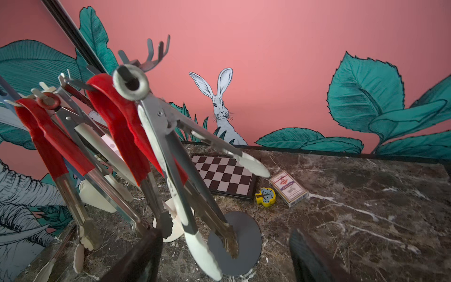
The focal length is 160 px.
the yellow toy @ <265, 196> width across - 5.5 centimeters
camera range to the card box @ <288, 188> - 44.3 centimeters
distance from camera to the yellow toy @ <265, 196> - 44.9 centimeters
